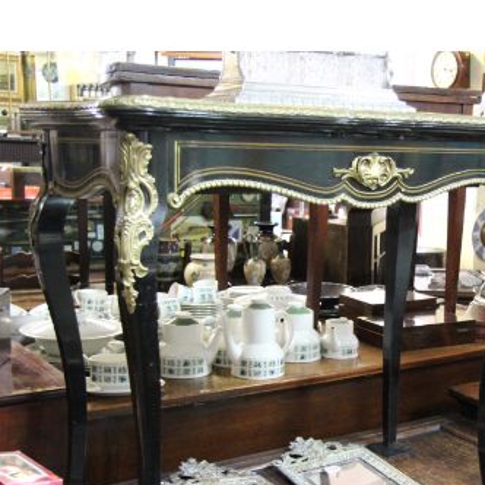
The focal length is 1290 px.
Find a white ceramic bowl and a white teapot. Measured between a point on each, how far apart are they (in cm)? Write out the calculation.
White ceramic bowl: pixel (86, 332), depth: about 349.8 cm
White teapot: pixel (256, 342), depth: about 345.5 cm
Gap across the image: about 46.3 cm
Depth gap = 349.8 - 345.5 = 4.3 cm
Straight-line distance = sqrt(gap across the image^2 + depth gap^2) = sqrt(46.3^2 + 4.3^2) = 46.5 cm
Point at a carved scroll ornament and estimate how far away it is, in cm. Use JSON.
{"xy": [135, 214], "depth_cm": 264.3}
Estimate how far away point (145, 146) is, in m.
2.642
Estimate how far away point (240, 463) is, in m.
3.371
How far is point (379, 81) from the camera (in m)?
3.144
